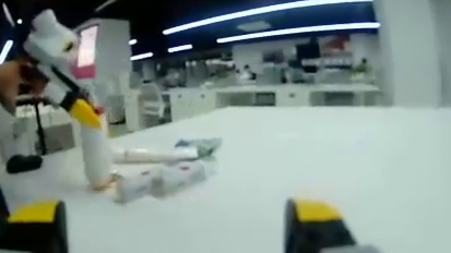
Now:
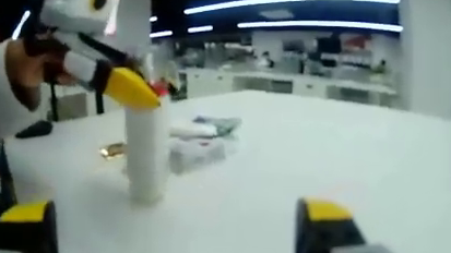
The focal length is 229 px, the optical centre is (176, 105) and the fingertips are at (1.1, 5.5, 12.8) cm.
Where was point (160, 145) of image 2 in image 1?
[144, 172]
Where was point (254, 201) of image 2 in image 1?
[235, 217]
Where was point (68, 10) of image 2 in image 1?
[48, 49]
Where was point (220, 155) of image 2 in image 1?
[200, 177]
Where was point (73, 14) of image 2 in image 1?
[52, 53]
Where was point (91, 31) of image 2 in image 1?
[62, 67]
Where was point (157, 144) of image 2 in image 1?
[142, 171]
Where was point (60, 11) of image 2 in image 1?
[42, 48]
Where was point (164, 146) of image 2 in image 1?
[148, 173]
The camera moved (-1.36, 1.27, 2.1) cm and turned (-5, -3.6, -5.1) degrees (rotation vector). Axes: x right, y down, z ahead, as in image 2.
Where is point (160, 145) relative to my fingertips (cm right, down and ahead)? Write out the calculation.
In image 1: (144, 172)
Lens distortion: too large to triangulate
Estimated depth ~ 23.6 cm
Right of the camera = (x - centre x) * depth / focal length = (160 - 176) * 23.6 / 229 = -1.6 cm
Down from the camera = (y - centre y) * depth / focal length = (145 - 105) * 23.6 / 229 = 4.1 cm
Offset = (right, down, depth) - fingertips = (-1.6, 4.1, 23.6) - (1.1, 5.5, 12.8) = (-2.7, -1.4, 10.8) cm
If I closed now, would that point be between the fingertips? no
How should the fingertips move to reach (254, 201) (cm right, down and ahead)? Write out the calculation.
In image 1: (235, 217)
Lens distortion: too large to triangulate
Estimated depth ~ 23.3 cm
Right of the camera ~ 9.0 cm
Down from the camera ~ 10.9 cm
Offset = (right, down, depth) - fingertips = (9.0, 10.9, 23.3) - (1.1, 5.5, 12.8) = (7.9, 5.4, 10.5) cm
If I closed now, would that point be between the fingertips? no
